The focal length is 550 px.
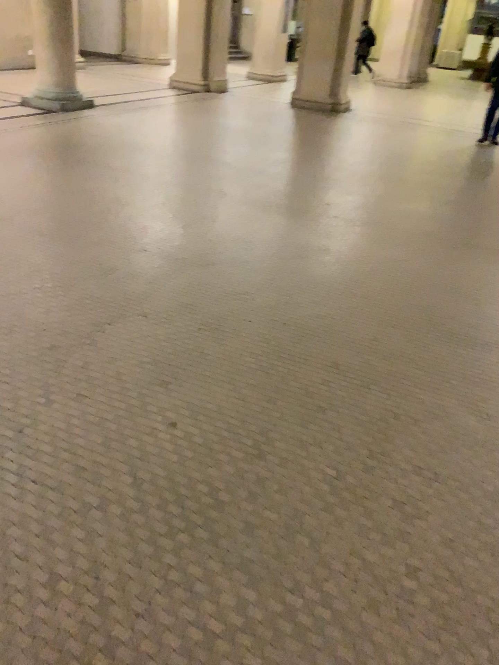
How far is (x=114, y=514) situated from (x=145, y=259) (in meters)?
1.95

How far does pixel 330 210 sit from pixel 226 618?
369 cm

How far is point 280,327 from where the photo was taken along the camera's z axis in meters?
2.75

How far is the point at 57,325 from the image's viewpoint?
259 centimetres

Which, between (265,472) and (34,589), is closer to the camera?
(34,589)

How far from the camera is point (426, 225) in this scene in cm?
445

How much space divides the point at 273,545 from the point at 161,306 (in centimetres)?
152

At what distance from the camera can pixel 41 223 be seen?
12.2 feet

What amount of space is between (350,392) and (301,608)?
1032mm

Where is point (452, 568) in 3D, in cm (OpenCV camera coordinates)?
(59, 71, 160)

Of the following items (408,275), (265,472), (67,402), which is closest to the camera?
(265,472)

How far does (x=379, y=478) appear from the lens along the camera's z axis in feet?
6.20

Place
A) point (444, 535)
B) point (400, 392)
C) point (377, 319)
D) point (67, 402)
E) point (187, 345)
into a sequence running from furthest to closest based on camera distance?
point (377, 319), point (187, 345), point (400, 392), point (67, 402), point (444, 535)

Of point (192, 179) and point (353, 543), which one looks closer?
point (353, 543)

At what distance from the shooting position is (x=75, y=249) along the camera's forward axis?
133 inches

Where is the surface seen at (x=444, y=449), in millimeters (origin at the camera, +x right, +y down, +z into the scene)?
(732, 464, 2061)

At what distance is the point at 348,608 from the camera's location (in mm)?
1451

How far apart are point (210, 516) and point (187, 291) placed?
1.56 metres

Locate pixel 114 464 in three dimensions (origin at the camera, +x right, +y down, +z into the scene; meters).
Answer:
(-0.44, 0.46, 1.83)

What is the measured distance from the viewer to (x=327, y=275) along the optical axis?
3.40 m

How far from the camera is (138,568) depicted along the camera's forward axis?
150 cm

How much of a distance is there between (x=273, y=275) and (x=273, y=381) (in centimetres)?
112
